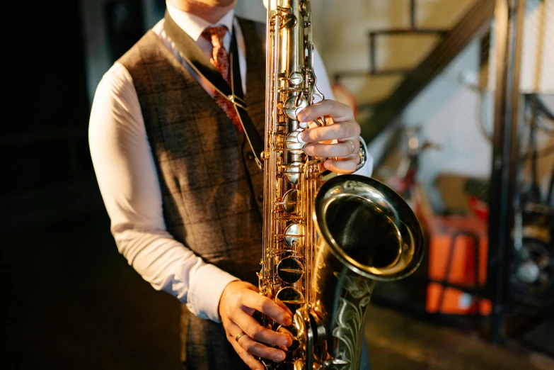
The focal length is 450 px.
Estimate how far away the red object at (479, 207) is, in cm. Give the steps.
Opposite edges: (469, 196), (486, 221)
True span ≈ 23.5 cm
Apparent span = √((486 − 469)² + (221 − 196)²) = 30 px
Distance from the camera = focal length × true span / apparent span = 450 × 23.5 / 30 = 352.5 cm
